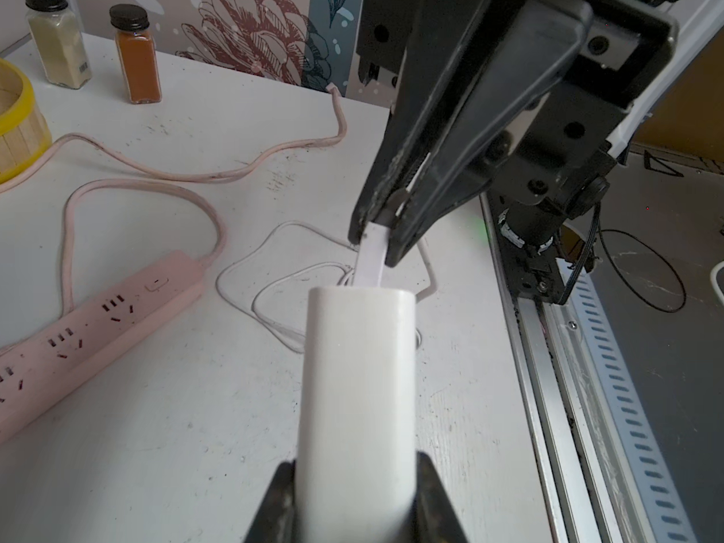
Q1. Can you tell if the spot at 674,473 is more than 30 inches away from the camera?
Options: No | Yes
A1. No

Q2. Can you tell if the USB plug located at 372,264 is more than 8.9 inches away from the camera?
Options: No | Yes
A2. No

Q3. Can you tell if the pink power strip located at 33,372 is more than 23 inches away from the camera?
Options: No | Yes
A3. No

Q4. Can you tell if the spot at 65,242 is more than 30 inches away from the camera?
Options: Yes | No
A4. No

Q5. Can you tell if the spot at 603,229 is more than 30 inches away from the camera?
Options: Yes | No
A5. No

Q6. Can you tell if the spot at 629,532 is more than 29 inches away from the camera?
Options: Yes | No
A6. No

Q7. Tell me whether the spot at 677,135 is closer to the camera than the spot at 694,348.
Options: No | Yes
A7. No

